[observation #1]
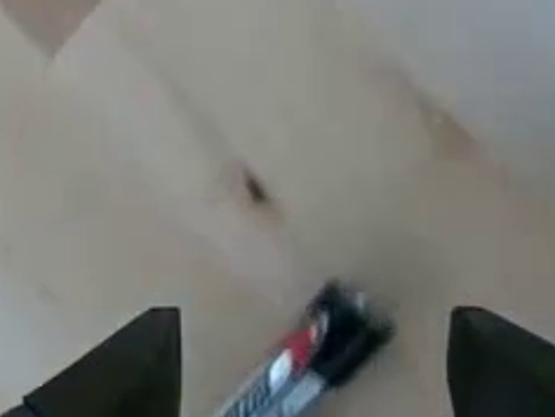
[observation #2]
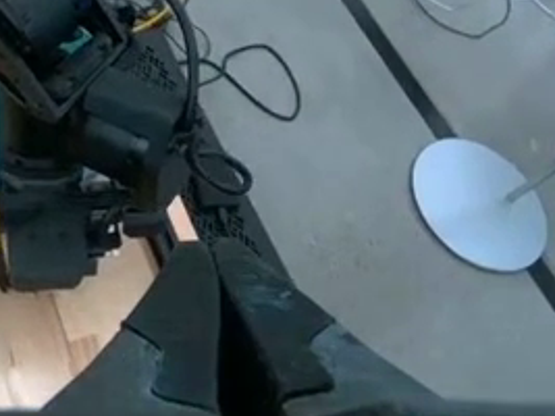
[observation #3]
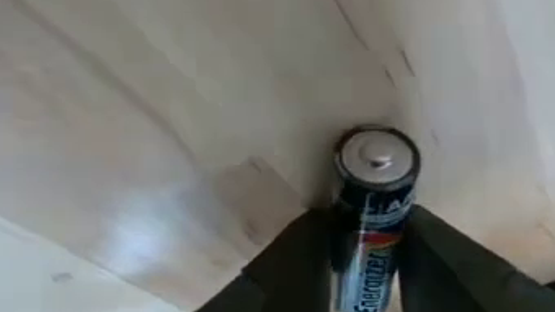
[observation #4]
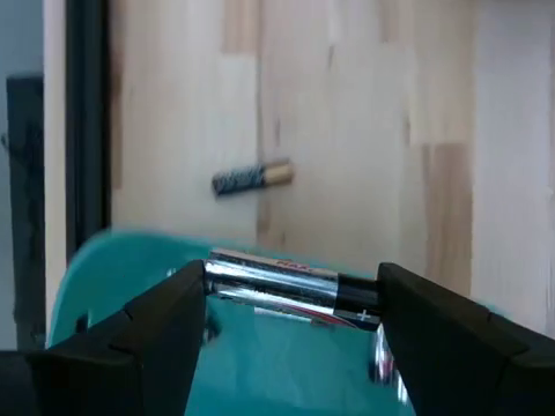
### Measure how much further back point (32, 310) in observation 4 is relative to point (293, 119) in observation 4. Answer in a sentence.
Point (32, 310) in observation 4 sits 26.6 centimetres further back.

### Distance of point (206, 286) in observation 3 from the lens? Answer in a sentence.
I'd estimate 11.2 centimetres.

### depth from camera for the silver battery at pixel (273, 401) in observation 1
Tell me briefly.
Depth: 13.1 centimetres.

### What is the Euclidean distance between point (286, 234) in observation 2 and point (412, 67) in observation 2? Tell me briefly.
79.8 centimetres

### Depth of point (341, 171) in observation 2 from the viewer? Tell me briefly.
188.4 centimetres or so.

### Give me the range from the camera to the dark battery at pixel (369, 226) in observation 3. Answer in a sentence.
The dark battery at pixel (369, 226) in observation 3 sits about 8.8 centimetres away.

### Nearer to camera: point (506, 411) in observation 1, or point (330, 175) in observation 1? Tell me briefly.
point (506, 411) in observation 1

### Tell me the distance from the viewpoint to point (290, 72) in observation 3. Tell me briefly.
Roughly 7.2 centimetres.

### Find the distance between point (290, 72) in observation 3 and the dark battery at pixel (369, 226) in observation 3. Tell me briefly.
About 3.1 centimetres.

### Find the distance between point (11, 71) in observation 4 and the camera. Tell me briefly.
Depth: 112.0 centimetres.

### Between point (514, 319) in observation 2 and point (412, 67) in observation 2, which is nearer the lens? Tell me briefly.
Point (514, 319) in observation 2.

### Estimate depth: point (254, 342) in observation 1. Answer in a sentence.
It's about 13.9 centimetres away.

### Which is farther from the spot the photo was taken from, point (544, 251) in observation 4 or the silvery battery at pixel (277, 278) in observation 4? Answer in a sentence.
Point (544, 251) in observation 4 lies farther out.

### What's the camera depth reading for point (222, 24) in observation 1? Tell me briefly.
13.8 centimetres.

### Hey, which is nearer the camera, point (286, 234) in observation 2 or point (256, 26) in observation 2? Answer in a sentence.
The closer one is point (286, 234) in observation 2.

